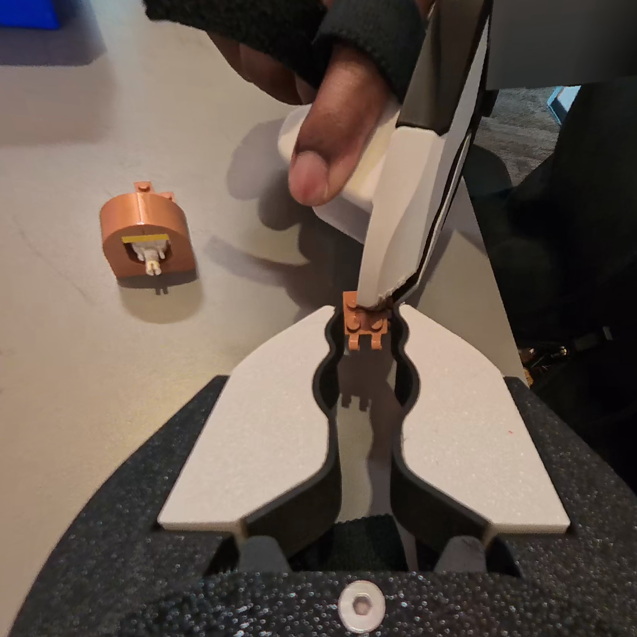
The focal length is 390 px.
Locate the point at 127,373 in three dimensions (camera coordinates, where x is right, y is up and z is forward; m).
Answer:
(-0.072, -0.023, 0.161)

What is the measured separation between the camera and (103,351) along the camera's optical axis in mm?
164

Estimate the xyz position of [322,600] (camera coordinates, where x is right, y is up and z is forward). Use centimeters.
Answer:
(0.1, -3.6, 4.7)

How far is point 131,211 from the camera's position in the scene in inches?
6.35

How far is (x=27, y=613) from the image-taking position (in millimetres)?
55

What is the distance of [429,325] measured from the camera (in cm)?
11.0

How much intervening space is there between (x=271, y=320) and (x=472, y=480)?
0.131m

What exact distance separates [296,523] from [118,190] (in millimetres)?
191

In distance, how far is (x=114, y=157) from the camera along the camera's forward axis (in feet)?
0.710

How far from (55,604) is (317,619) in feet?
0.120

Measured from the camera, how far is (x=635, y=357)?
0.174m

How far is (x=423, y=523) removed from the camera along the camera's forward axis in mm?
66

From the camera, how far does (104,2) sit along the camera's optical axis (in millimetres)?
281

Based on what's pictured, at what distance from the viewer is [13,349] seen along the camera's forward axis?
16.0 cm

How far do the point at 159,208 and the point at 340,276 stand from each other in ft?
0.279

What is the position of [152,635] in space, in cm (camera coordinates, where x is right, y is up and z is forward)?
(-1.9, -3.8, 4.7)
